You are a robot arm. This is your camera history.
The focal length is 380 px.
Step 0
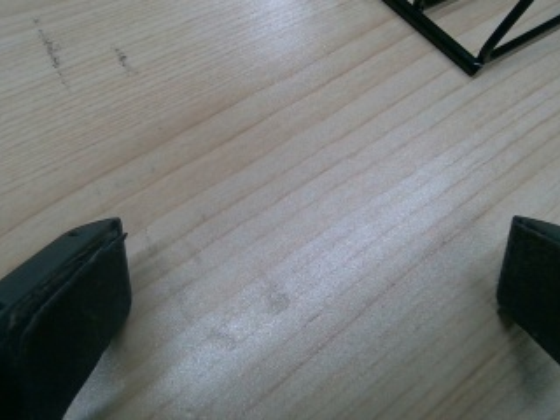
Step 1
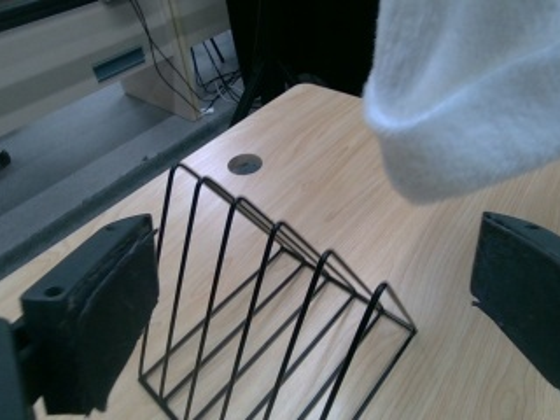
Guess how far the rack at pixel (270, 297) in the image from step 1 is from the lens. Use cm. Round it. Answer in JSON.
{"result_cm": 38}
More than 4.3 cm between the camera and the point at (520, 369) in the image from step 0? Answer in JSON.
{"result": true}
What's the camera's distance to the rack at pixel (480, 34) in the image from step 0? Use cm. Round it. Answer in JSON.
{"result_cm": 14}
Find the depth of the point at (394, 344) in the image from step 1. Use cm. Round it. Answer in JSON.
{"result_cm": 34}
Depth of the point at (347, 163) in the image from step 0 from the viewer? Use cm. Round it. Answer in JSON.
{"result_cm": 12}
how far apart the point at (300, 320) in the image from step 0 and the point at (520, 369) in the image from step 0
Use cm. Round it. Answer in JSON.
{"result_cm": 5}
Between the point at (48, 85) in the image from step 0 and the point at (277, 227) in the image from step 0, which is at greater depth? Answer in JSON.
{"result": "point at (48, 85) in the image from step 0"}
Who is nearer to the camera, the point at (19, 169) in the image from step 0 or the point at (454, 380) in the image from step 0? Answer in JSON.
{"result": "point at (454, 380) in the image from step 0"}
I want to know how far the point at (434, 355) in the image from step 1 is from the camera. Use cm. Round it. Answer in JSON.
{"result_cm": 33}
